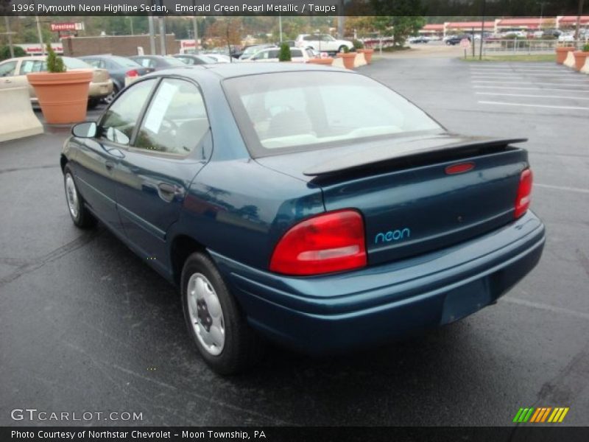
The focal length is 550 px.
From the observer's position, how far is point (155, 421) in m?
2.61

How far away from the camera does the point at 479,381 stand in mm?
2855

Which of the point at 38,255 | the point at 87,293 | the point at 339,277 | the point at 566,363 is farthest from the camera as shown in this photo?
the point at 38,255

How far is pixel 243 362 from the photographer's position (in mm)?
2826

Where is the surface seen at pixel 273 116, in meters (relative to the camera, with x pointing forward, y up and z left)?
(3.08, 0.59, 0.12)

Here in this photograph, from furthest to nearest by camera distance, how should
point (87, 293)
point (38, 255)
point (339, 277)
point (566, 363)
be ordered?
1. point (38, 255)
2. point (87, 293)
3. point (566, 363)
4. point (339, 277)

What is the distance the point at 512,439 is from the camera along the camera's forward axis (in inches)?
96.5

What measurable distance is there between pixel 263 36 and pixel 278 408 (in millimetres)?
73221

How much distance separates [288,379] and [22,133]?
10.2 metres

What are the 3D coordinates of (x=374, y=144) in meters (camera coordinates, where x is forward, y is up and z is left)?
(2.98, 0.42, -0.44)

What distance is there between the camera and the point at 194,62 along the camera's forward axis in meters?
20.7

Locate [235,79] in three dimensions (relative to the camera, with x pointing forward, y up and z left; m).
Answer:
(3.27, 0.85, 0.36)

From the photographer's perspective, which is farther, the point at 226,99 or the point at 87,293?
the point at 87,293

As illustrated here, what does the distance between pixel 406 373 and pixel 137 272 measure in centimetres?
232

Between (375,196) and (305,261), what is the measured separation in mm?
426

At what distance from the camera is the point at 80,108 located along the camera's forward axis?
12.5m

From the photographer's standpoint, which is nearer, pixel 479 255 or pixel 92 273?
pixel 479 255

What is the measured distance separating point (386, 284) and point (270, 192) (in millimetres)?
651

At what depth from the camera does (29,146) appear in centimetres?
1014

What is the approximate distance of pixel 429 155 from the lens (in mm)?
2523

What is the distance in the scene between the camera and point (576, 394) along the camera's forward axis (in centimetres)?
273

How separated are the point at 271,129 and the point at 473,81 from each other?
2114 centimetres

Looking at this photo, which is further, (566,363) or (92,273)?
(92,273)
